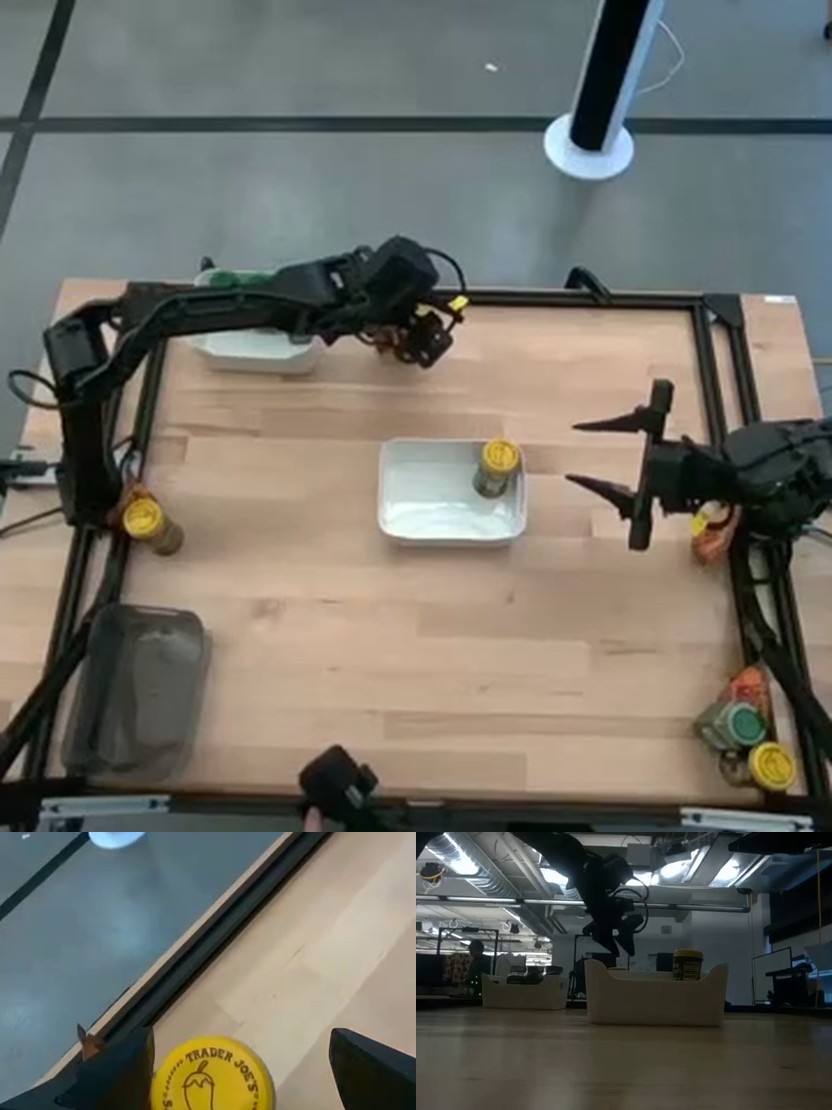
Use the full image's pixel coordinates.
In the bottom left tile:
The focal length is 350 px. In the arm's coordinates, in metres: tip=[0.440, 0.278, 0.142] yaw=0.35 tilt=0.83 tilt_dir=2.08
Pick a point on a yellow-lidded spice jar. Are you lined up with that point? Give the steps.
Yellow-lidded spice jar: at (212, 1102)
Spot straight below the gripper: (240, 1065)
Error right in the image: about -0.011 m
Error up in the image: about -0.014 m
Image right, in the arm's axes = (cos(yaw), sin(yaw)) = (cos(0.35), sin(0.35)) = (0.939, 0.343)
Image up, in the arm's axes = (-sin(yaw), cos(yaw)) = (-0.343, 0.939)
Move = error right * image right + error up * image up = -0.011 * (0.939, 0.343) + (-0.014) * (-0.343, 0.939) = (-0.006, -0.017) m
Target = tip + move = (0.440, 0.278) + (-0.006, -0.017) = (0.434, 0.261) m
Distance to move = sqrt((-0.006)^2 + (-0.017)^2) = 0.018 m
Lined up (within 0.02 m)? 0.018 < 0.02, so yes
